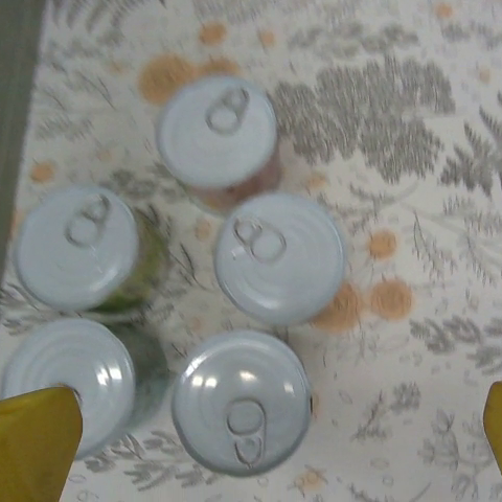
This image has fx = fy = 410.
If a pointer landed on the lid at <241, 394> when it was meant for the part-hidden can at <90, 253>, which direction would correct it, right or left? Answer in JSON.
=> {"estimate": "left"}
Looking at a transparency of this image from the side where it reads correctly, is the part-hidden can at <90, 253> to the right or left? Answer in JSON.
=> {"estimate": "left"}
